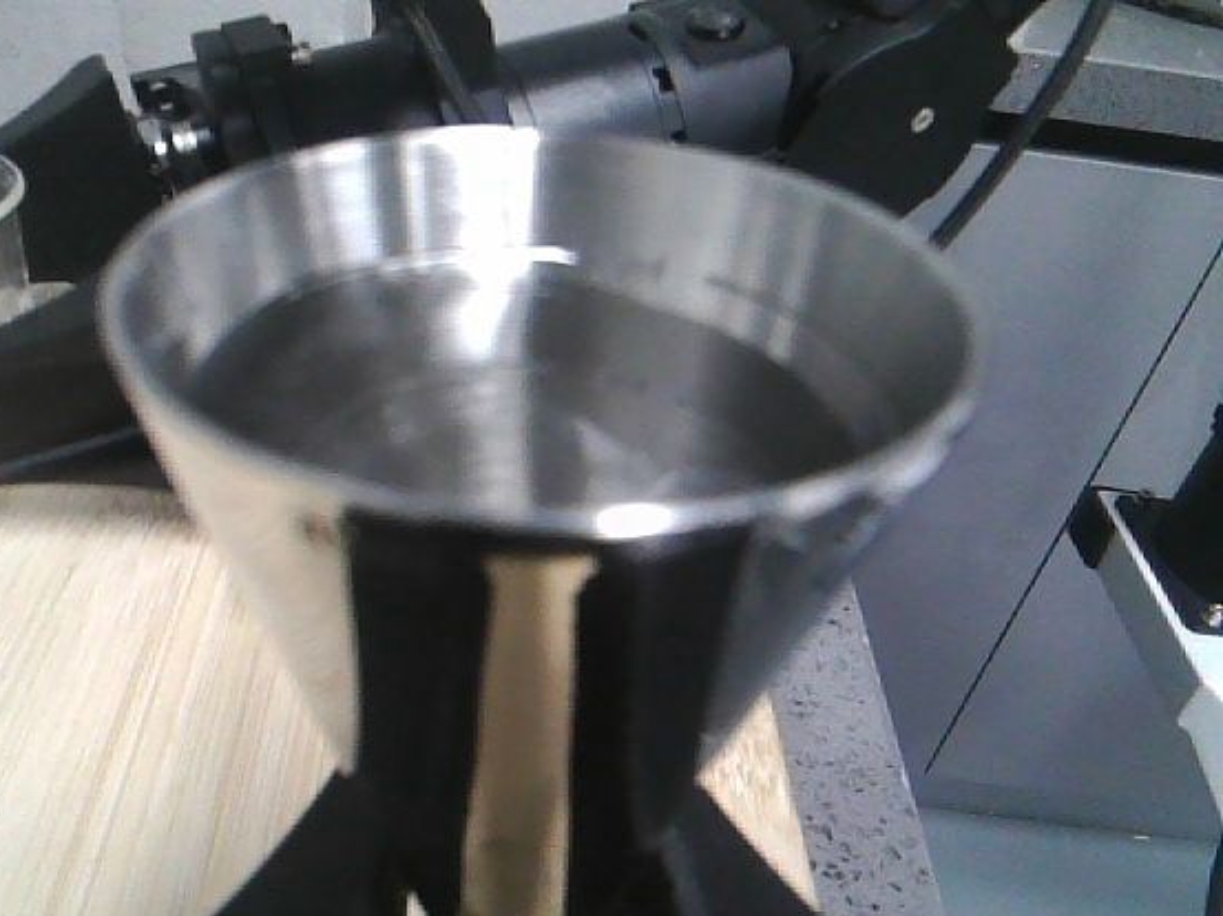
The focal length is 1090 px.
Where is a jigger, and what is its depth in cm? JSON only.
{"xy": [538, 421], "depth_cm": 9.6}
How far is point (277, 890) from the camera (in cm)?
7.5
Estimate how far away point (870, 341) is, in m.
0.084
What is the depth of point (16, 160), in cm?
24.3
